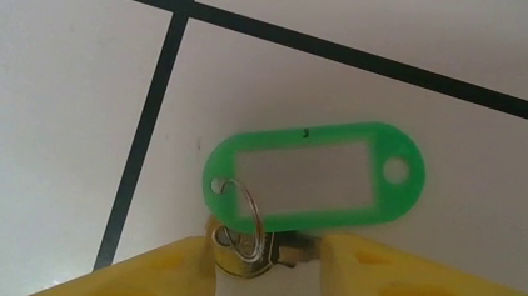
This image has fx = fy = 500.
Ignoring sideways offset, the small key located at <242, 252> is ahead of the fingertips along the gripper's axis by 15 mm.
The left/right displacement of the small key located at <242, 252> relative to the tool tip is 5 mm left.
